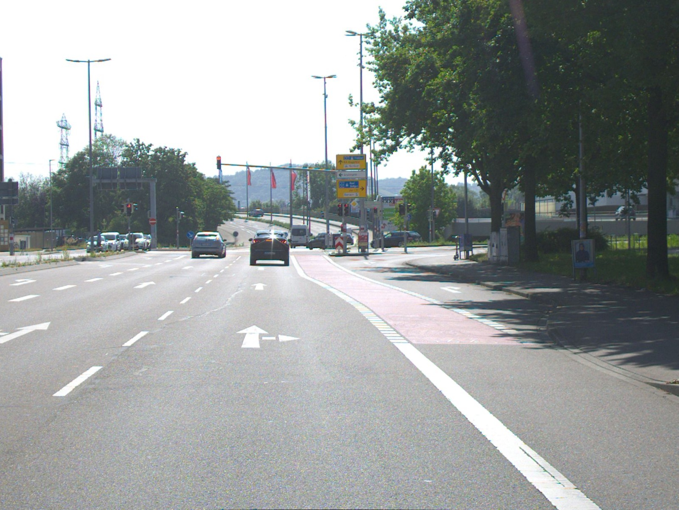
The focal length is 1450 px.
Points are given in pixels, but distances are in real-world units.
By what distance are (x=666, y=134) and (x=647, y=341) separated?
67.4ft

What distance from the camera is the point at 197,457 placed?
32.3 feet

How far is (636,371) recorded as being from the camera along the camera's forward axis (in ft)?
53.4

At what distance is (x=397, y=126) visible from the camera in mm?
68347

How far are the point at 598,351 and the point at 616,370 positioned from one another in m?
2.67

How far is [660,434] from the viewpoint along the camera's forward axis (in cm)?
1113

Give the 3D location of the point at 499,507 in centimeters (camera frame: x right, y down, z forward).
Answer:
(89, 140, 813)

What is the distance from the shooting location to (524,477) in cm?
910

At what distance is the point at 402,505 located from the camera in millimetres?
8188

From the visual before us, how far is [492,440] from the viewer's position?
35.8 ft

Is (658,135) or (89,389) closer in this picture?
(89,389)

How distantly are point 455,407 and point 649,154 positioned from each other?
3214cm

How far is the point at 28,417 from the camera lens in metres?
11.8

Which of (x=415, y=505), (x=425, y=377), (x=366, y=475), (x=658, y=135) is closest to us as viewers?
(x=415, y=505)

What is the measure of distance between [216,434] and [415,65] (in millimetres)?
48856

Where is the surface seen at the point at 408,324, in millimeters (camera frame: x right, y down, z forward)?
(1189, 1191, 24943)

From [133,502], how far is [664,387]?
7.78 m

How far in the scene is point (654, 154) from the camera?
43.5 m

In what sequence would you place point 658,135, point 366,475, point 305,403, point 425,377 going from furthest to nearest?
point 658,135 → point 425,377 → point 305,403 → point 366,475

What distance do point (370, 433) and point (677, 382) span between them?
15.7ft

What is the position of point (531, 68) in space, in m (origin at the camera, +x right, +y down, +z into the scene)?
(4.84, -4.66, 36.67)

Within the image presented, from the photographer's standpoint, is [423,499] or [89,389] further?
[89,389]
